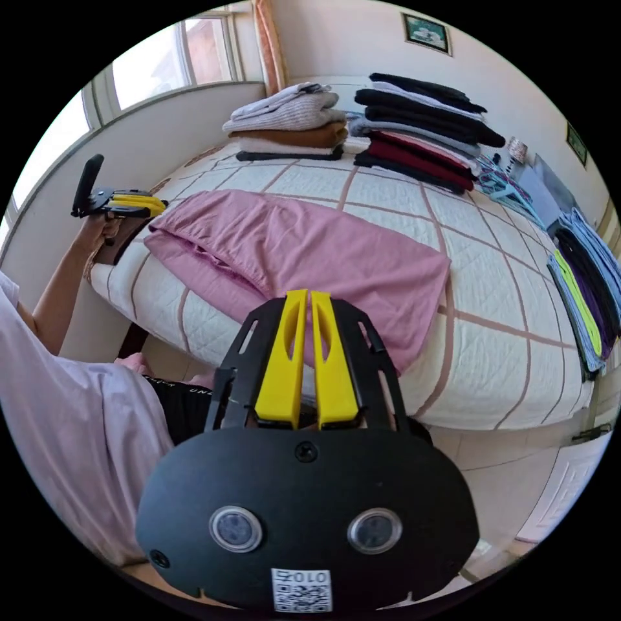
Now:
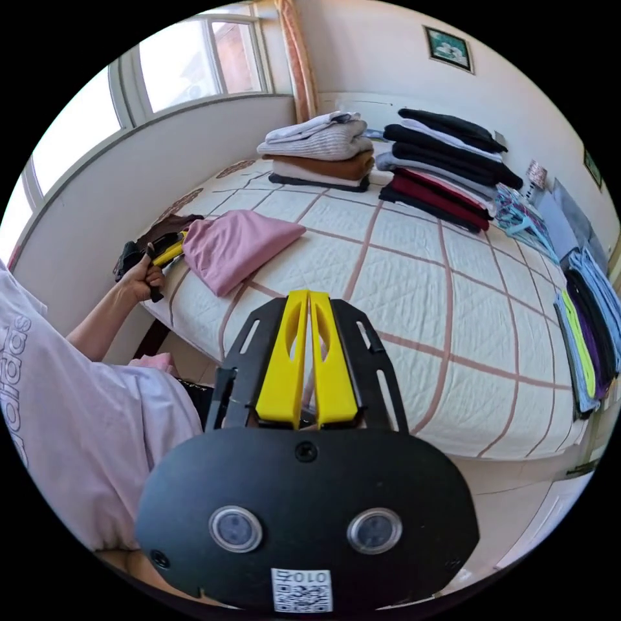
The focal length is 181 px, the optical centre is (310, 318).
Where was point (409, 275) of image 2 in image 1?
[393, 228]
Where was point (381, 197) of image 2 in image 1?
[357, 163]
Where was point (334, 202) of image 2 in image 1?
[305, 169]
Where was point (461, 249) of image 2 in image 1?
[447, 207]
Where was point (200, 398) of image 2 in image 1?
[165, 396]
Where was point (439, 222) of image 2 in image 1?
[420, 183]
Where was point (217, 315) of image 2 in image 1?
[174, 295]
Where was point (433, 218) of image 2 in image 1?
[413, 180]
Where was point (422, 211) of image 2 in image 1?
[401, 174]
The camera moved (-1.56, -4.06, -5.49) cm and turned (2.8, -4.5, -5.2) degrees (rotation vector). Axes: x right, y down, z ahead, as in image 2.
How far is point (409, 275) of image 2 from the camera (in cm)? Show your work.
Same point in image 1: (393, 228)
Lens distortion: too large to triangulate
Depth: about 31.5 cm
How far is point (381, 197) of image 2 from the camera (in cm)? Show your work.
Same point in image 1: (357, 163)
Lens distortion: too large to triangulate
Depth: about 47.0 cm
